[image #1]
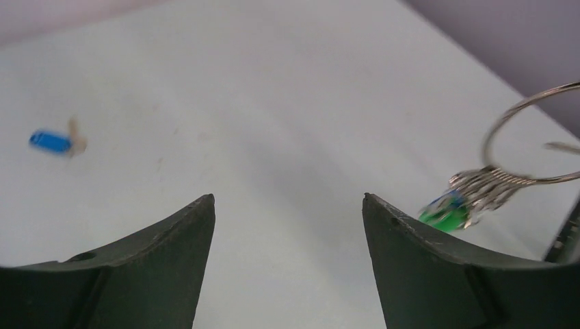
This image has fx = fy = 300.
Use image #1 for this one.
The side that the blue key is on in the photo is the left.
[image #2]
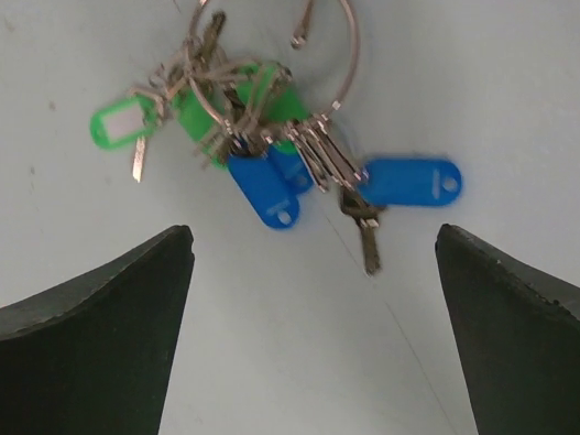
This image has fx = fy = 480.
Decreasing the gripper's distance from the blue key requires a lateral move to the right.
